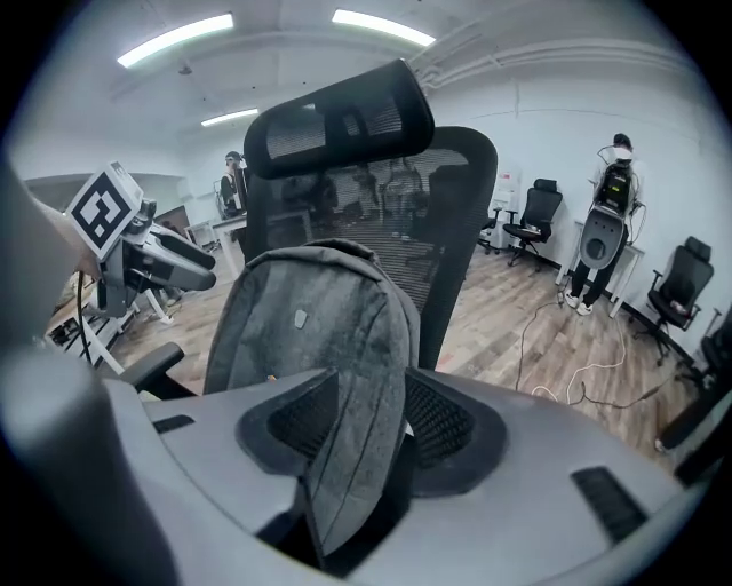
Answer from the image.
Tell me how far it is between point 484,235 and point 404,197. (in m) 2.877 m.
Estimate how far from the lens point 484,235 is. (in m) 2.394 m.
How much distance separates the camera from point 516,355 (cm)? 83.4 cm.
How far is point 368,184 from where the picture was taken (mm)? 248 mm.
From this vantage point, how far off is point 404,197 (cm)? 23.2 cm.
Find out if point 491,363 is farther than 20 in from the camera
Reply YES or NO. YES.
